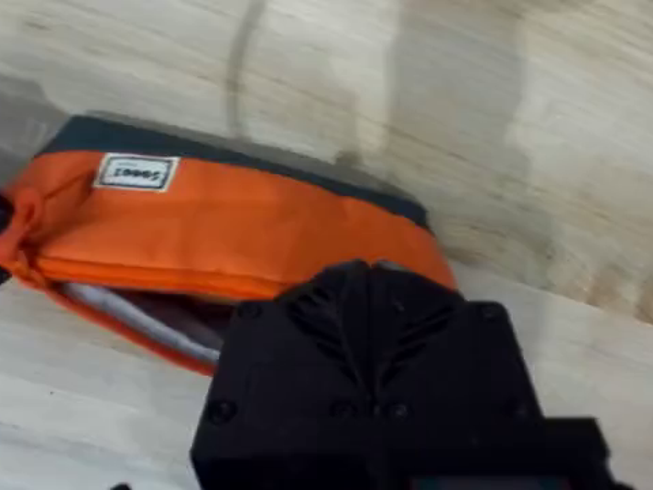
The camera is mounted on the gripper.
How far is the small white sewn label at (136,173) from me, looking through this camera, in centimeters? Round it. Just the number.
25
Give the depth of the bag at (231,223) relative to the camera. Measure in centimeters. Round it. Just the number.
23
Tell me if the surface at (520,283) is beyond 17cm from the camera. Reply YES or NO.
YES
Find which of the surface at (165,381) and the surface at (544,222) lies farther from the camera.
surface at (165,381)
Judging by depth only, is the surface at (51,135) nearer to the viewer than the surface at (170,162)? Reply YES or NO.
NO
Q: distance between the small white sewn label at (136,173) and the surface at (520,283), in centimeters? Round it. Just the number.
23
